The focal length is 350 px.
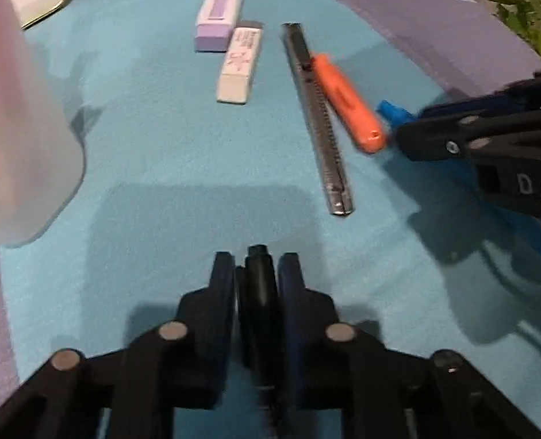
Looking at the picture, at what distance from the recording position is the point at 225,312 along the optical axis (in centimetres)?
9.0

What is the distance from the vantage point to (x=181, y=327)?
8.1 centimetres

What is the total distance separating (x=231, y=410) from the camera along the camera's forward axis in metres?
0.107

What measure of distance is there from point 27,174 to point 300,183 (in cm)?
11.2

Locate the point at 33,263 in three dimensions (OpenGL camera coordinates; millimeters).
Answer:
(-101, -22, -126)

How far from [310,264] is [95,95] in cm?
14.5

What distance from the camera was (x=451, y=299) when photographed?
127mm

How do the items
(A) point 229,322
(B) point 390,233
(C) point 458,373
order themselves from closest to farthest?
1. (C) point 458,373
2. (A) point 229,322
3. (B) point 390,233

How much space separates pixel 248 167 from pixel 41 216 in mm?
94

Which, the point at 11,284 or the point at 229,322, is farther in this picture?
the point at 11,284

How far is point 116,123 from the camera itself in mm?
161

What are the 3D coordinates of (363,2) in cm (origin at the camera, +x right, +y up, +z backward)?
(7.3, 16.2, -22.3)

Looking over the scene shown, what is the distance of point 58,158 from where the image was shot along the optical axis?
125 mm

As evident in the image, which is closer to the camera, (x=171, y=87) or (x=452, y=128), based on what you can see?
(x=452, y=128)

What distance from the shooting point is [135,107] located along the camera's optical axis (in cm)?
16.6

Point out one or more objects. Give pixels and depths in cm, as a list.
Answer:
- black pen [259,289]: 11.5 cm

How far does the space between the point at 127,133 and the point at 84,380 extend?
0.408ft

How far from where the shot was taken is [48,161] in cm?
11.9
